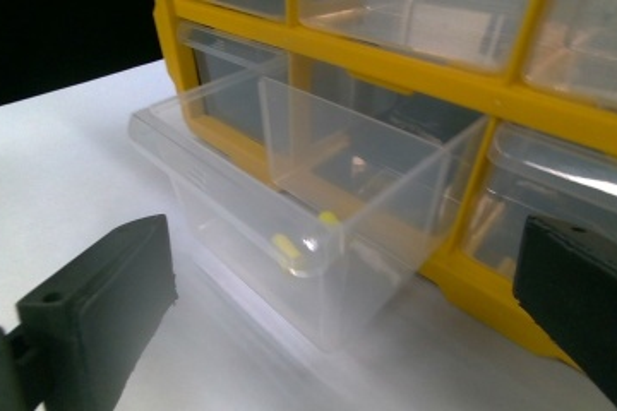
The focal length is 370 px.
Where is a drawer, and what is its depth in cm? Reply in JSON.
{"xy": [324, 235], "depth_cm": 10.7}
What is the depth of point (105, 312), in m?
0.064
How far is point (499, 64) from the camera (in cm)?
14.6
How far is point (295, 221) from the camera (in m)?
0.112
